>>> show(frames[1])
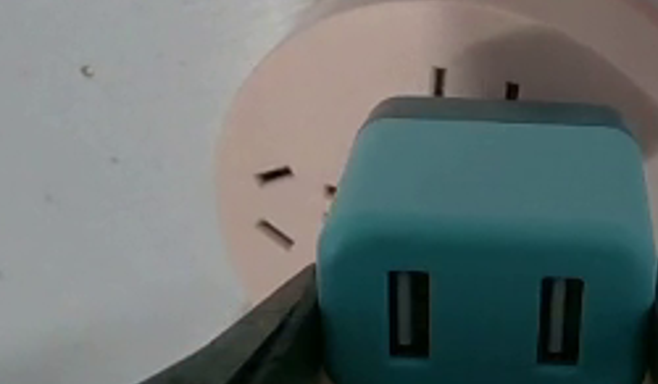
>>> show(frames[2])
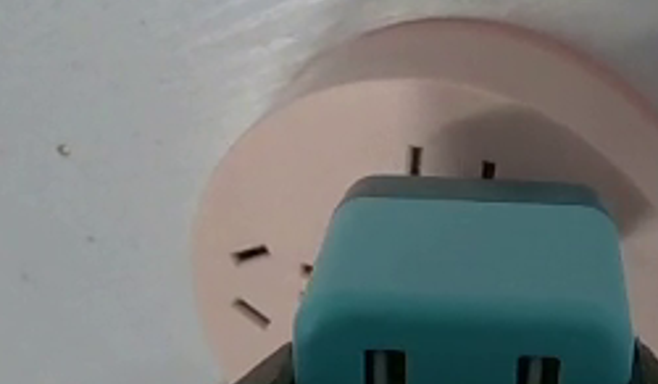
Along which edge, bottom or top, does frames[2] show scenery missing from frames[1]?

Top

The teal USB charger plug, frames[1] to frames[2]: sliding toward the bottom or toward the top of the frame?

Toward the bottom

